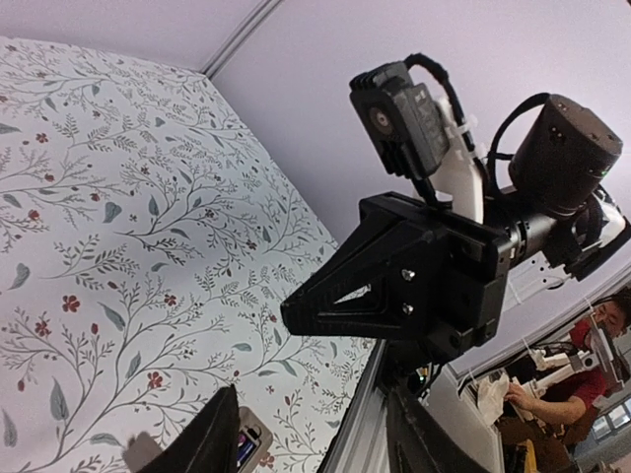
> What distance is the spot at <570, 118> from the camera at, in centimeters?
Estimated at 14.1 cm.
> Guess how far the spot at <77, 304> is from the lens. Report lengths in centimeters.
Estimated at 23.0 cm.
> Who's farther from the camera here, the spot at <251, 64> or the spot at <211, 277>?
It would be the spot at <251, 64>.
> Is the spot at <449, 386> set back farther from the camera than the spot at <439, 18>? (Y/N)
Y.
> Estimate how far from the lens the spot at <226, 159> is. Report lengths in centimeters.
That's 57.1 cm.
